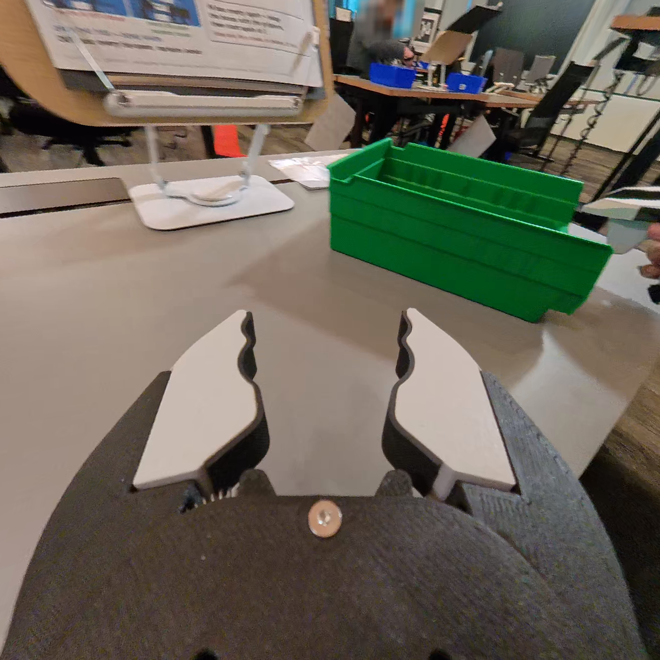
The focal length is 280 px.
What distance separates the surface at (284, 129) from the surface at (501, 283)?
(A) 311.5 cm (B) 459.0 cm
(B) 459.0 cm

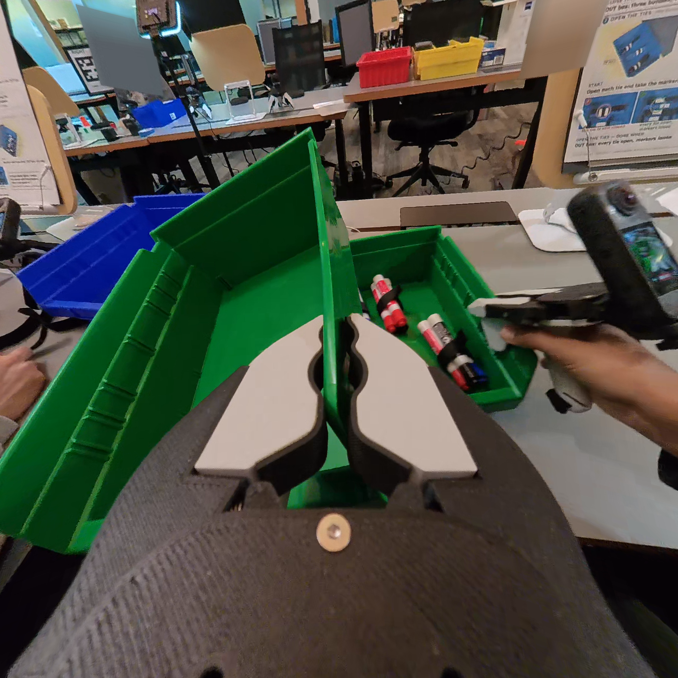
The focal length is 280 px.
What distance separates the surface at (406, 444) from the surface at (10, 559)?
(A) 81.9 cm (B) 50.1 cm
(B) 50.1 cm

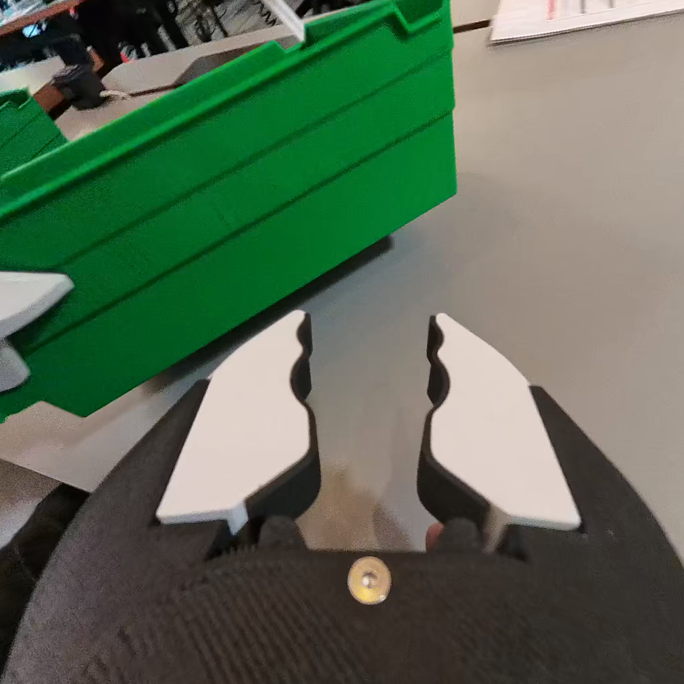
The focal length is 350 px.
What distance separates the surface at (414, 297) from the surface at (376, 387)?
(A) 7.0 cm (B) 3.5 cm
(A) 7.0 cm

